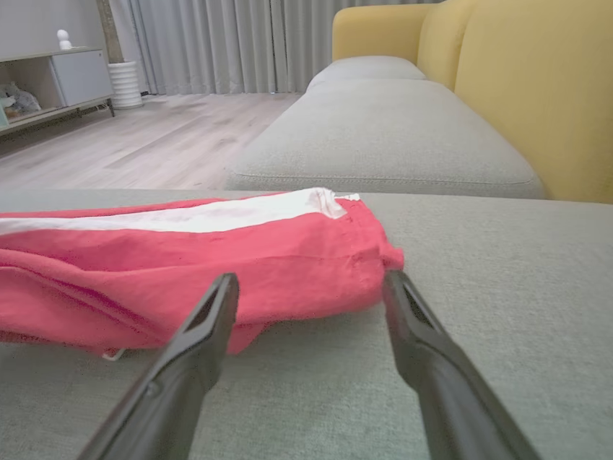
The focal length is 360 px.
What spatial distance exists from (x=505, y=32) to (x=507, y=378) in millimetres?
1025

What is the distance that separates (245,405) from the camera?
187 millimetres

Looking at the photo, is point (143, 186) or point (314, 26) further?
point (314, 26)

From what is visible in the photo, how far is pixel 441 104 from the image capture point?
0.983m

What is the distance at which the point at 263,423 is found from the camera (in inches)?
7.05

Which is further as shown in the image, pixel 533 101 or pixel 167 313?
pixel 533 101

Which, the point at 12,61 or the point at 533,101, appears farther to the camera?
the point at 12,61

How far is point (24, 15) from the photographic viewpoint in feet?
7.998

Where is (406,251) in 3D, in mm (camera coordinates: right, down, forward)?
(86, 19, 307)

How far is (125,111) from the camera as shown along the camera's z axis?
118.34 inches

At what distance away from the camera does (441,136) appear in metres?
0.697

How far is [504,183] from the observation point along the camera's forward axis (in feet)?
1.917

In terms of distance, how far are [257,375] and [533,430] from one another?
0.148 metres

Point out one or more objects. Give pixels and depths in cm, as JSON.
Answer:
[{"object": "garment", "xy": [117, 275], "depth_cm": 17.6}, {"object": "yellow backrest", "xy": [608, 80], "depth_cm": 49.6}]

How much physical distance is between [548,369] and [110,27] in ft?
12.067

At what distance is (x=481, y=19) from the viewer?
118.0 cm

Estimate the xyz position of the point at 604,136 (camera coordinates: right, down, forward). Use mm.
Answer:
(425, -133, 506)

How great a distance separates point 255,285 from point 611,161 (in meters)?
0.573
